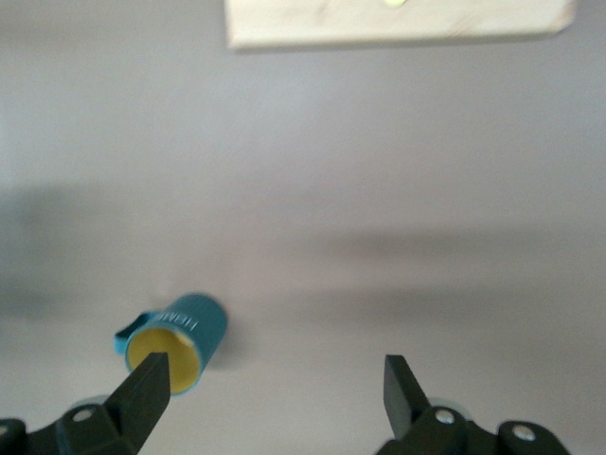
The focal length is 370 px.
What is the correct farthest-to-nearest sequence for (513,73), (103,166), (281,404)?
1. (281,404)
2. (103,166)
3. (513,73)

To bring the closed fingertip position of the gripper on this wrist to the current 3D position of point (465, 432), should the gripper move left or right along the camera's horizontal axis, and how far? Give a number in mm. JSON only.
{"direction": "right", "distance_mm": 54}

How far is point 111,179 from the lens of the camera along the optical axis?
44.4 centimetres

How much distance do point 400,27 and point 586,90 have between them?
199 millimetres

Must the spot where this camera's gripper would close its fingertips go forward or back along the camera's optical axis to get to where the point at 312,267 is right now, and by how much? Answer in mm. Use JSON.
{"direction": "forward", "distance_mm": 273}

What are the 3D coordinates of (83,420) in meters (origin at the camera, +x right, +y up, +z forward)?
(-0.062, -0.054, 0.102)

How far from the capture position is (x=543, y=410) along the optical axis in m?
0.44

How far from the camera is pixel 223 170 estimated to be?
1.398 ft

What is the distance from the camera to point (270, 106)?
0.41 meters

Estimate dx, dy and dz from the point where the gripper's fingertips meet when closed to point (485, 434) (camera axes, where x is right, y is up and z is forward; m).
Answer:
(0.063, 0.001, -0.059)

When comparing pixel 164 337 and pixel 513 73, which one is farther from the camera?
pixel 164 337

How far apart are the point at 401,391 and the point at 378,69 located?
0.35m

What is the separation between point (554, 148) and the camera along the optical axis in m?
0.38

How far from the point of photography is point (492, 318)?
42.3 cm

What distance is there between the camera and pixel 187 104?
417 millimetres

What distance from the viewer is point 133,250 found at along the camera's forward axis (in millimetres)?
459

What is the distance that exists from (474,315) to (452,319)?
0.086ft

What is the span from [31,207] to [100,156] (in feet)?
0.40

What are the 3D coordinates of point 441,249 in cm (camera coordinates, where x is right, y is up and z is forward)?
(15.5, -2.4, 41.5)

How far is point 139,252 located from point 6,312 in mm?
222

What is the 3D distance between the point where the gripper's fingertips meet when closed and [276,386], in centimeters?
34.1

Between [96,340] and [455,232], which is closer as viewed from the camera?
[455,232]

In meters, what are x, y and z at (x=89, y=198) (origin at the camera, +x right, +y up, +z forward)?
(-0.269, 0.038, 0.452)

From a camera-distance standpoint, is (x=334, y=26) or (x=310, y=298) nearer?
(x=334, y=26)

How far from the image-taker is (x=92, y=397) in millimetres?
509

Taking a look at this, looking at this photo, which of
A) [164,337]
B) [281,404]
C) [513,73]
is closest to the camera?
[513,73]

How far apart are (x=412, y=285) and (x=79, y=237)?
0.42 metres
